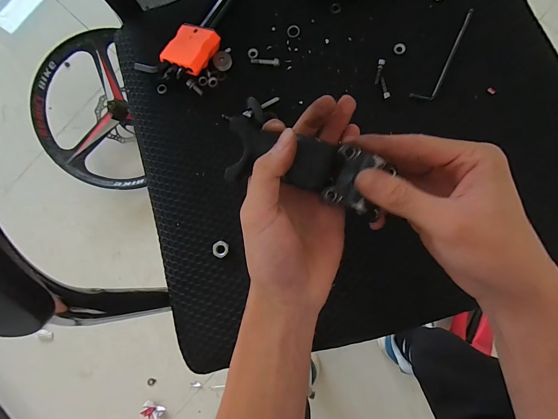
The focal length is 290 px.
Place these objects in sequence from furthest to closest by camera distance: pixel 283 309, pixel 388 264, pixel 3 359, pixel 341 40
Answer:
pixel 3 359
pixel 341 40
pixel 388 264
pixel 283 309

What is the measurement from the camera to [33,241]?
805 millimetres

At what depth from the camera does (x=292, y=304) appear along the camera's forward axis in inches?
7.80

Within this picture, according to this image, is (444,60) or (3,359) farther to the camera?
(3,359)

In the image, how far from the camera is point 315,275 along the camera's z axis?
0.681 feet

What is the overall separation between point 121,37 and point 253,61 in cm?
17.1

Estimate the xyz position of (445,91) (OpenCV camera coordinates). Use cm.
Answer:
(17.2, -12.2, 30.3)

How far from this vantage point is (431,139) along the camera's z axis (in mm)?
188

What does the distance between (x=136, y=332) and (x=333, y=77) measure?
785 millimetres

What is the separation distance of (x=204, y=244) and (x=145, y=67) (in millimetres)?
210

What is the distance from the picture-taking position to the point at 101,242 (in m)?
0.82

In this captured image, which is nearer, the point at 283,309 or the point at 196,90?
the point at 283,309

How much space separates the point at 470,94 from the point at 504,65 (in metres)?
0.05

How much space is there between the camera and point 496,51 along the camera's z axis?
11.95 inches

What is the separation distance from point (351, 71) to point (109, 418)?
39.58 inches

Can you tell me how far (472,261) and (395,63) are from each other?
0.776ft

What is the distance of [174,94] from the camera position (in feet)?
1.11

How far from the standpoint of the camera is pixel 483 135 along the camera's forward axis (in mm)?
298

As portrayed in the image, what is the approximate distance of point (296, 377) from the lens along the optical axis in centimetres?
20.5

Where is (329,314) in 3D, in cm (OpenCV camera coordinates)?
(5.0, 10.4, 29.0)

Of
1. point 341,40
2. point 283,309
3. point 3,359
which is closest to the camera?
point 283,309

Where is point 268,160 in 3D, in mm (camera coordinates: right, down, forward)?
(-6, -31, 184)

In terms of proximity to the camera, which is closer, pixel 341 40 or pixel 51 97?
pixel 341 40
